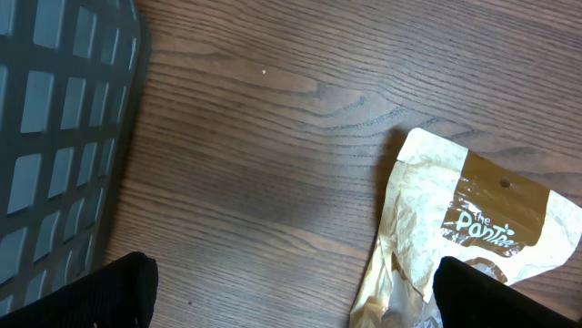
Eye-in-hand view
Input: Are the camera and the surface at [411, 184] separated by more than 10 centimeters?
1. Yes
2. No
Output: 1
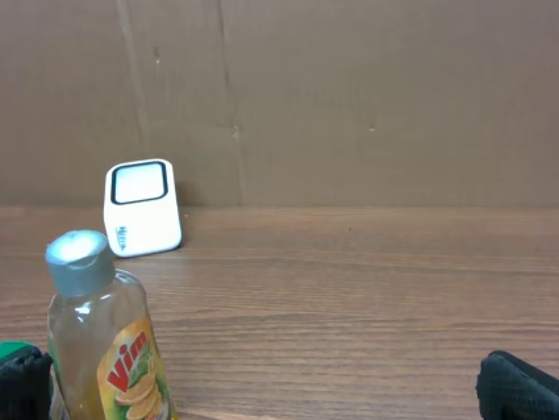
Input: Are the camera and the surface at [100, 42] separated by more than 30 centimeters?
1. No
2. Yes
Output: 2
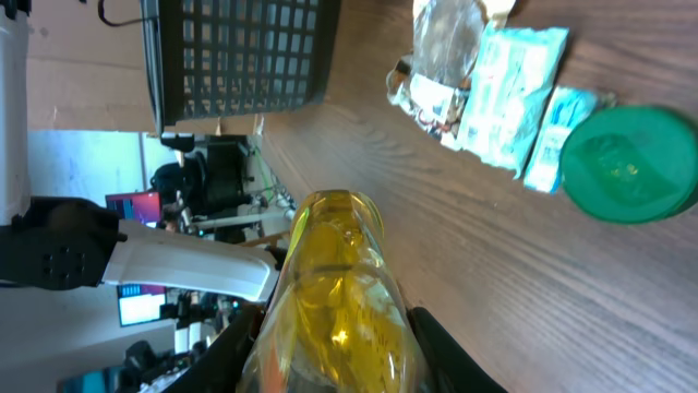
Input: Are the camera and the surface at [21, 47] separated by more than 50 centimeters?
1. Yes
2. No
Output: 2
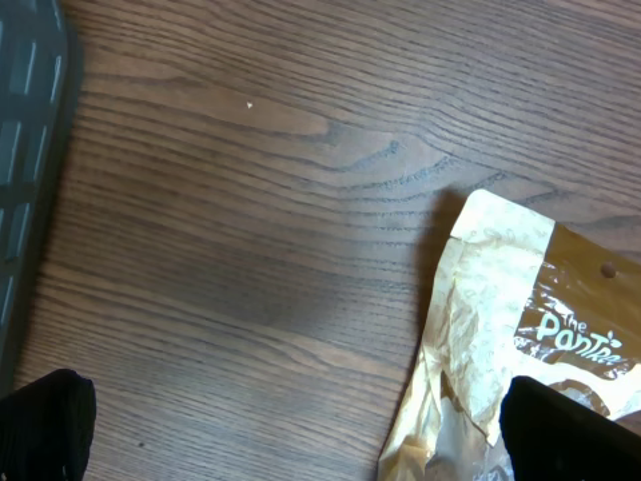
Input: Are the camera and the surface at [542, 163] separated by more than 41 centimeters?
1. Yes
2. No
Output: 2
